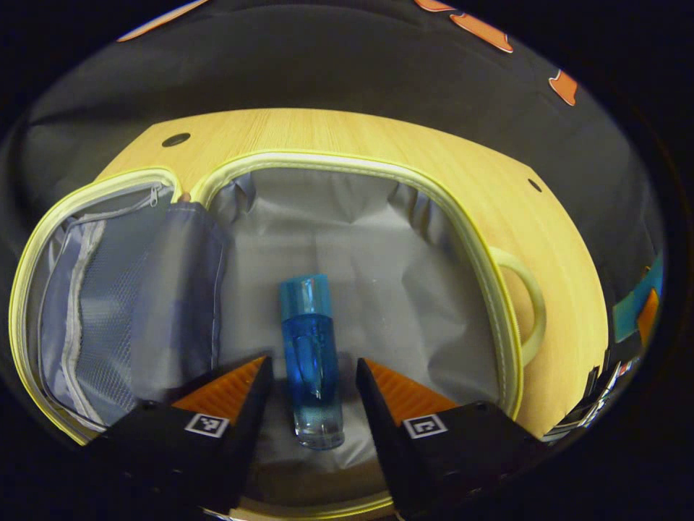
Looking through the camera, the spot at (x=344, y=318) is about 16.5 cm away.
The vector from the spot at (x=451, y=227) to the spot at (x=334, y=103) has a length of 39.4 cm.
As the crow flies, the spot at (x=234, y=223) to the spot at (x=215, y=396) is 15.6 cm.
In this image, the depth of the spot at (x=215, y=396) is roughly 7.1 cm.
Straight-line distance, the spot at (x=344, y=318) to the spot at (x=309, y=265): 5.5 cm.
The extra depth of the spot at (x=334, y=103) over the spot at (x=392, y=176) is 17.7 cm.
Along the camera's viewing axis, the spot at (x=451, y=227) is 17.9 cm out.
